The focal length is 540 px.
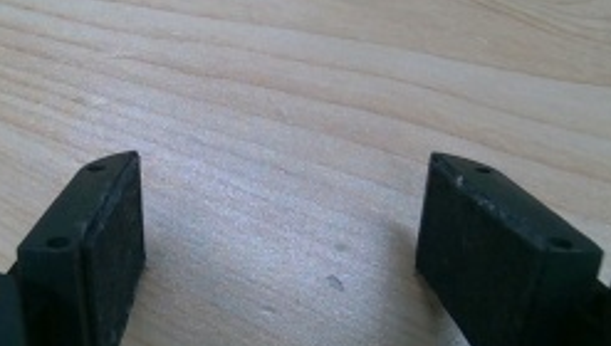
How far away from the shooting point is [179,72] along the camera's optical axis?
0.429 feet

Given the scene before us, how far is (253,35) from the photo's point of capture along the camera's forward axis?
0.139 m

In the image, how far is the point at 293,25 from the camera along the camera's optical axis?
5.59 inches

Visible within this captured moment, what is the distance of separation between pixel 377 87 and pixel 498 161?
0.107 feet

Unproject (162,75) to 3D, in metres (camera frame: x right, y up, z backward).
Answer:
(-0.036, 0.024, -0.130)

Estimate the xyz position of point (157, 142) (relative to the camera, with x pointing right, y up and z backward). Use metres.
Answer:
(-0.034, 0.007, -0.120)

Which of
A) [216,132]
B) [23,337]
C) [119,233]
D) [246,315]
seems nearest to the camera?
[23,337]

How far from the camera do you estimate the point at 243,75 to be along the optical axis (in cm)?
13.2

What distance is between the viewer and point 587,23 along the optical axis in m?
0.155

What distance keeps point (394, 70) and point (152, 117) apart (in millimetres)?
61

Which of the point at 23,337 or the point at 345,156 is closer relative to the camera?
the point at 23,337

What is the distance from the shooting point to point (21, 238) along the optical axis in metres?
0.105

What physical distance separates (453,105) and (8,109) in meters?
0.107

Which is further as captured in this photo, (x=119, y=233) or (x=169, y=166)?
(x=169, y=166)

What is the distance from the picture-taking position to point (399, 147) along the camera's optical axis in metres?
0.127

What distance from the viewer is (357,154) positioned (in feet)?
0.410

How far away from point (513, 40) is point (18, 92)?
0.416 feet

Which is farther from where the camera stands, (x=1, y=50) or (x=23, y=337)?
(x=1, y=50)

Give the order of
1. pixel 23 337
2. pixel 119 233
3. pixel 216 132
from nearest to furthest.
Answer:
pixel 23 337 < pixel 119 233 < pixel 216 132

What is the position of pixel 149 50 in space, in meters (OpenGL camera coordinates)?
(-0.040, 0.031, -0.133)

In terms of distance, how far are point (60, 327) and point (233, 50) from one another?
0.089 m

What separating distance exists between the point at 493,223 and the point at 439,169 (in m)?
0.017

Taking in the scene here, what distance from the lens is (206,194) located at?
11.5cm
